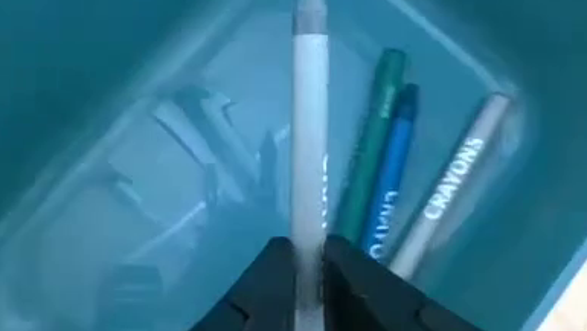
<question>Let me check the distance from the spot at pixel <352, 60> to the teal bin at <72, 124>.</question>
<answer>9.5 cm.</answer>
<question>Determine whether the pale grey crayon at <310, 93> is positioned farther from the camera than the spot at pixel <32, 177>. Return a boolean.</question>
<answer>False</answer>
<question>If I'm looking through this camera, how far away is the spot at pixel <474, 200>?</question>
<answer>17.0 cm.</answer>
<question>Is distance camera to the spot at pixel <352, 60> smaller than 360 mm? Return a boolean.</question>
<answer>True</answer>
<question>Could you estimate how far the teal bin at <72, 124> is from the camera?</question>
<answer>14.4 cm.</answer>
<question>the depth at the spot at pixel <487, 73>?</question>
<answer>17.5 cm.</answer>
